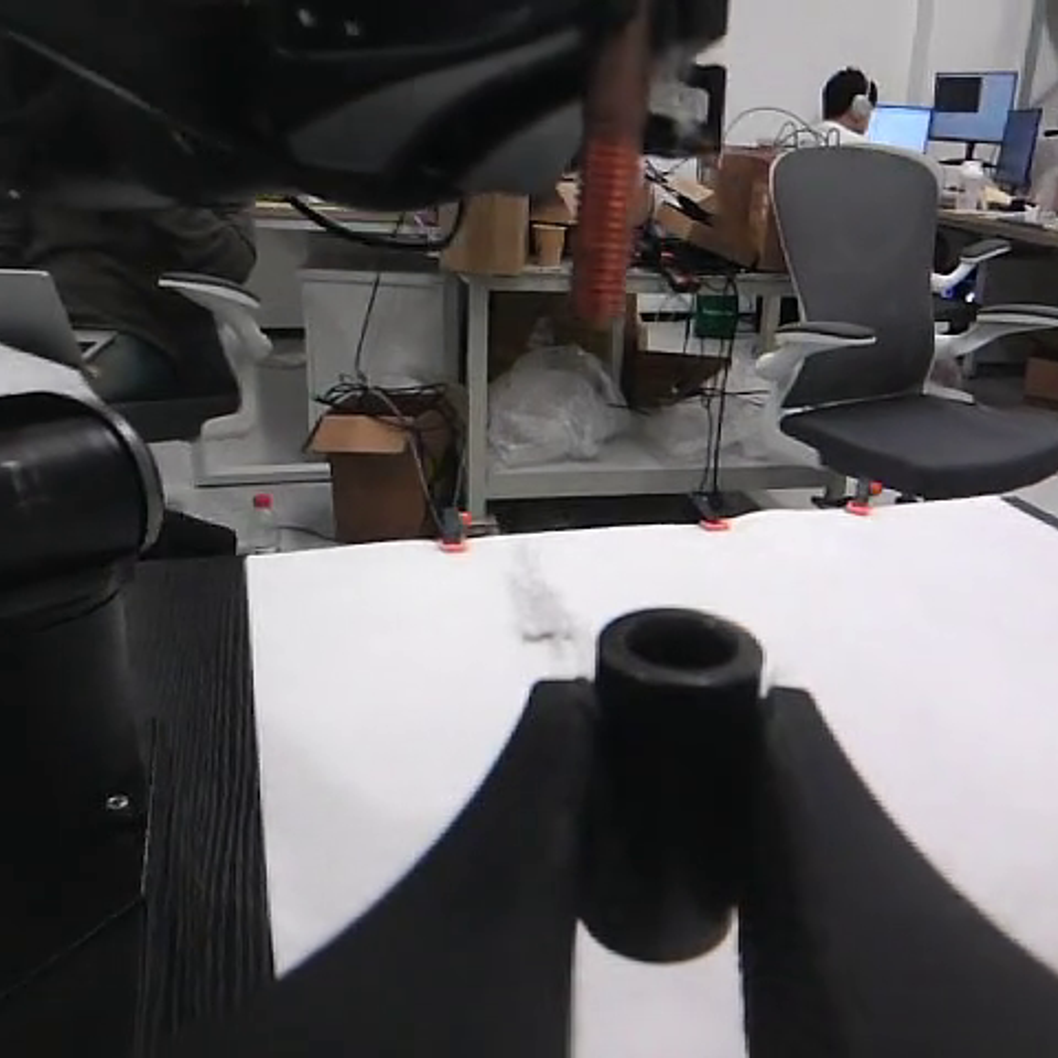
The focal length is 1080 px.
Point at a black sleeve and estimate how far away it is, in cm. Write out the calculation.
Pixel: (675, 759)
Opposite edges: (655, 961), (690, 610)
Size in the image = sqrt((690 - 655)**2 + (961 - 610)**2) = 353 px
Physical size ~ 3.7 cm
Depth = focal length * physical size / size in the image = 1080 * 3.7 / 353 = 11.3 cm
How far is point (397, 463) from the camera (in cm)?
232.2
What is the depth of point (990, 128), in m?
4.442
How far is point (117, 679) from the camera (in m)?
0.430
